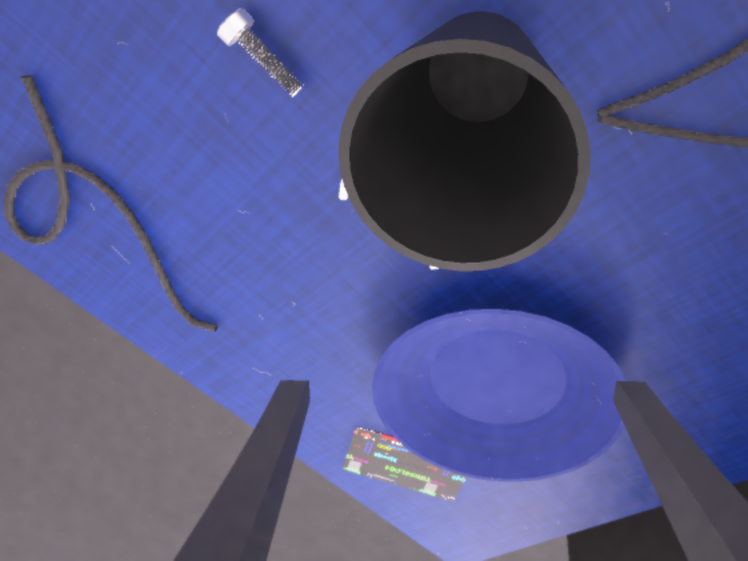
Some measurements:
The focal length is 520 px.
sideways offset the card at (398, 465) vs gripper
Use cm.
2.7 centimetres left.
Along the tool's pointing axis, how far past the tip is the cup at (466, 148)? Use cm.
I'd say 10.9 centimetres.
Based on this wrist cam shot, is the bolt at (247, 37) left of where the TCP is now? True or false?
true
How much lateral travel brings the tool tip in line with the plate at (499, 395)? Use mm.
38 millimetres right, roughly.
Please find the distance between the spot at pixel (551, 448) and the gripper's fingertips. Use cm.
Around 23.5 centimetres, I'd say.
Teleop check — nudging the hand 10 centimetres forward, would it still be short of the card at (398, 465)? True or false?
true
